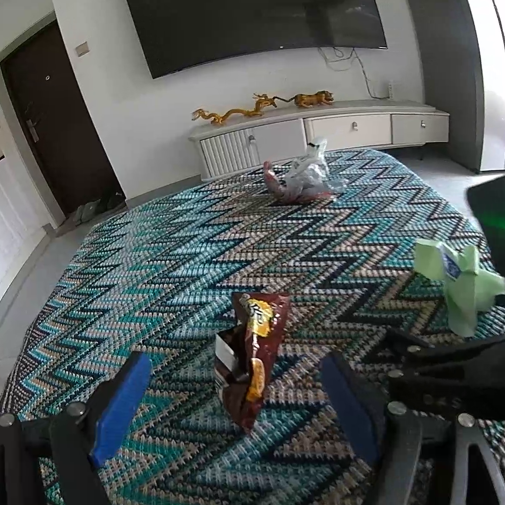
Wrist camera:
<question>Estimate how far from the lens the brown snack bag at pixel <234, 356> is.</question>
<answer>It's roughly 17.1 centimeters from the lens.</answer>
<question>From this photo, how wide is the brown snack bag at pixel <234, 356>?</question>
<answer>Looks like 4.0 centimeters.</answer>
